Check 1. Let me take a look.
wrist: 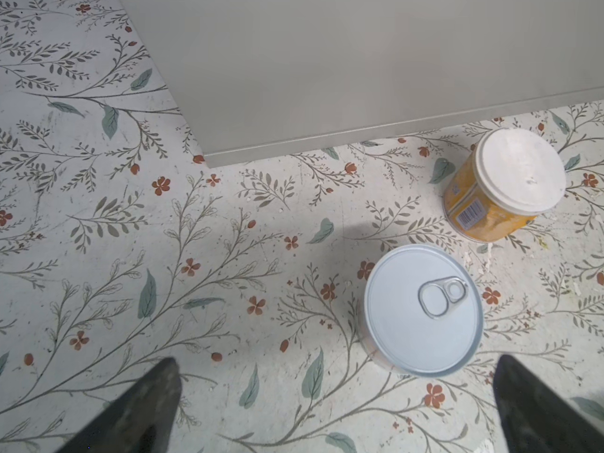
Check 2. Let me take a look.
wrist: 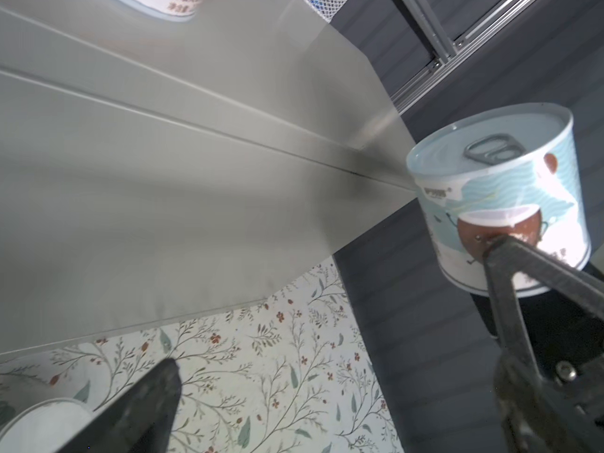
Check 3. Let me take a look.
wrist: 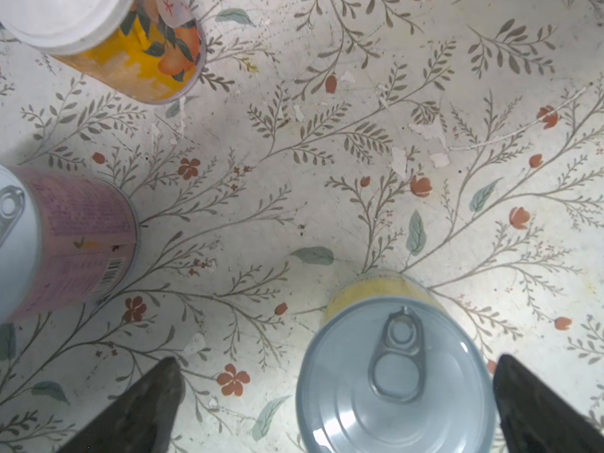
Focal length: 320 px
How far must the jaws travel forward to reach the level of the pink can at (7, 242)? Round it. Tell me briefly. Looks like 6 cm.
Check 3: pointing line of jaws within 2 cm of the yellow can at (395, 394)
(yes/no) No.
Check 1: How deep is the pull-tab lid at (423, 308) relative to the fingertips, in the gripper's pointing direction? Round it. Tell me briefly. Roughly 9 cm ahead of the tips.
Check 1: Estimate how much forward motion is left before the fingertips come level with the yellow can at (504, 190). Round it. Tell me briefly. Close to 14 cm.
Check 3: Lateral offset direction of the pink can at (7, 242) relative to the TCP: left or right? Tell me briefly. Going by the photo, left.
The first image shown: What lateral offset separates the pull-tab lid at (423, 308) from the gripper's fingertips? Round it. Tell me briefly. About 6 cm to the right, I think.
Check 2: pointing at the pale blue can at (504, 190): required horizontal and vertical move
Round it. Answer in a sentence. Correction is 7 cm to the right and 3 cm up.
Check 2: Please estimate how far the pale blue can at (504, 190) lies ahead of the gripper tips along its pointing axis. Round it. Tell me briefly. 5 cm in the pointing direction.
